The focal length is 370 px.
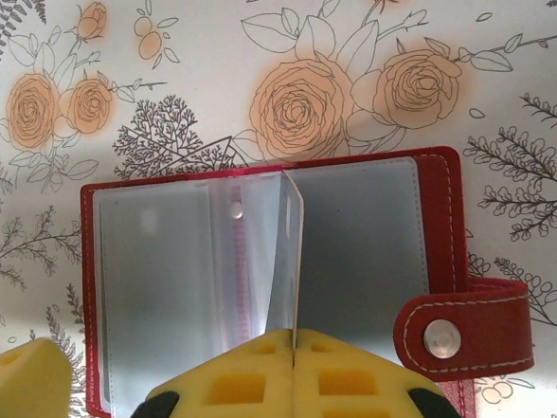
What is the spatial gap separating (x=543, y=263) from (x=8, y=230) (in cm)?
24.2

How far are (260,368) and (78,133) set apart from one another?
0.518 ft

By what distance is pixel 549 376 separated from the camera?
4.15 inches

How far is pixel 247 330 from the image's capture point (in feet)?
0.466

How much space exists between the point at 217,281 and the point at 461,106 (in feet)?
0.349

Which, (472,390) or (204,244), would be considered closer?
(472,390)

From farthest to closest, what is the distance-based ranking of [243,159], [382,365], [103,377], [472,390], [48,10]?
[48,10] > [103,377] > [243,159] > [472,390] > [382,365]

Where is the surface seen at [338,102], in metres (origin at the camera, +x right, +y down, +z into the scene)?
(0.021, -0.037, 0.130)

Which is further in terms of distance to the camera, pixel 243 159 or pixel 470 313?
pixel 243 159

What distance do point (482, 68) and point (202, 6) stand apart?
0.363 feet

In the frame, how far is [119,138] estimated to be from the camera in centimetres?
16.9

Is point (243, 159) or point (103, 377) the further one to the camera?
point (103, 377)

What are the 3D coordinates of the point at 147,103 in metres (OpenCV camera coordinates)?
(-0.058, -0.046, 0.163)

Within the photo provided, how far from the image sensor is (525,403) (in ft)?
0.353

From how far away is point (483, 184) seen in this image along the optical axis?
0.112m

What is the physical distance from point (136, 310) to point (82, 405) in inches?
2.52

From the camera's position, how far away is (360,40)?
127mm

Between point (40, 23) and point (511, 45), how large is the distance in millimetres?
214

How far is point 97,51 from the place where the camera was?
175 mm

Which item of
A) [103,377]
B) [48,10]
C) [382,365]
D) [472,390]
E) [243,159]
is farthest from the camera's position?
[48,10]

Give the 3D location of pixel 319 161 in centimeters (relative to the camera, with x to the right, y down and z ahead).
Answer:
(1.4, -1.7, 12.9)

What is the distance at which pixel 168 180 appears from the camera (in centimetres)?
15.5

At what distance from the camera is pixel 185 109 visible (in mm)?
155
